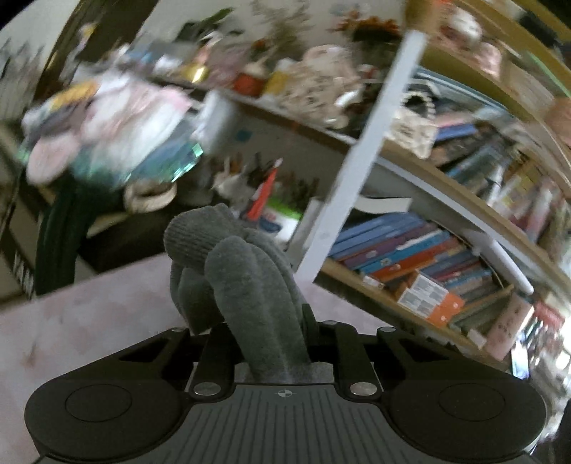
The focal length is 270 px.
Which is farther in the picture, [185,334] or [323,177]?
[323,177]

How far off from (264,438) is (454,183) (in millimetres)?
564

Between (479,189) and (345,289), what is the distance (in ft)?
1.338

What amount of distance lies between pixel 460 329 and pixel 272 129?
0.805m

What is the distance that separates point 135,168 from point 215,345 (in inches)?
14.42

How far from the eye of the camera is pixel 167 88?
1.250 ft

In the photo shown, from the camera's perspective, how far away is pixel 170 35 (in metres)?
0.788

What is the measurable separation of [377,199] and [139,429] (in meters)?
0.549

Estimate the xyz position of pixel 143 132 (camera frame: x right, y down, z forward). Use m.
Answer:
(-0.213, -0.169, 0.332)

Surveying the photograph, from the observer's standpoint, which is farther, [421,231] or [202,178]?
[421,231]

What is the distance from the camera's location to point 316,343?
0.298 ft

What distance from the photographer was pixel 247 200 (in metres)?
0.685

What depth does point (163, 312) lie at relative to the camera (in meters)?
0.262

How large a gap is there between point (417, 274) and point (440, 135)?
32.2 cm

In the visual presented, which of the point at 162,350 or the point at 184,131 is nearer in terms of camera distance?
the point at 162,350

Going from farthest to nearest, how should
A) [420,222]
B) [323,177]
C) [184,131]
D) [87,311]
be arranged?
[323,177]
[420,222]
[184,131]
[87,311]

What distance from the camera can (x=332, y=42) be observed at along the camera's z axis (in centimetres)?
60.0

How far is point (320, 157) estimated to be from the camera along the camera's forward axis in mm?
777

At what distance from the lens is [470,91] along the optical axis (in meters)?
0.404

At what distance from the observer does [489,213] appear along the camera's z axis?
1.464ft

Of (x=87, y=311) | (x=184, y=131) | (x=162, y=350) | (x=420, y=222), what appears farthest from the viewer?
(x=420, y=222)

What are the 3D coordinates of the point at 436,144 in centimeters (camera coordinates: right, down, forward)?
(34.2, -23.0, 50.5)

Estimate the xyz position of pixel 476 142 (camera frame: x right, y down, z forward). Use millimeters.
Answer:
(451, -244, 475)
